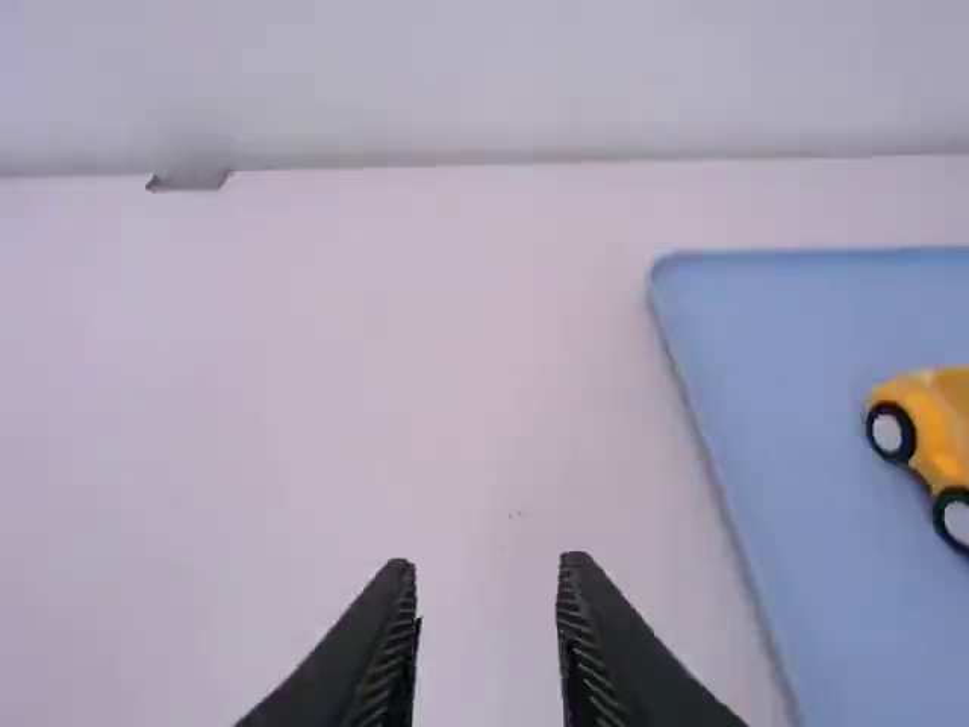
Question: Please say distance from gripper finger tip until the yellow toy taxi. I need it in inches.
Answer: 10.0 in

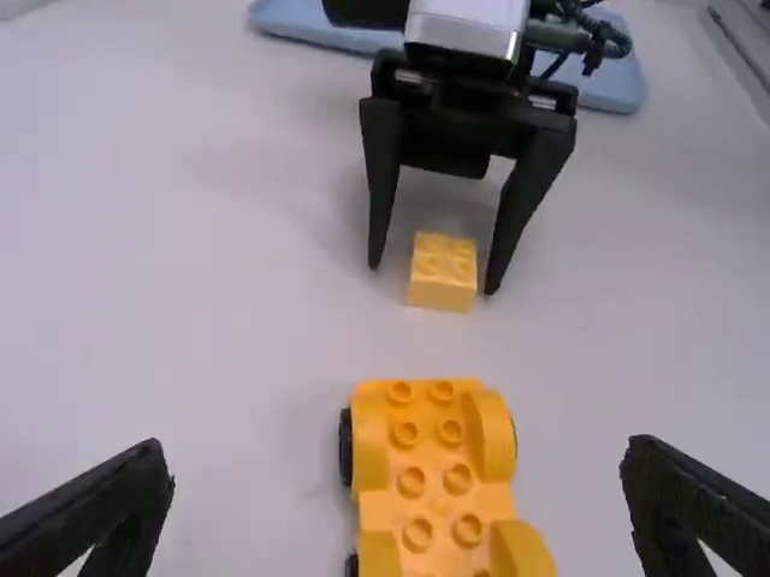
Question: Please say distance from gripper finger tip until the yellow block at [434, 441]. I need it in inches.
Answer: 2.9 in

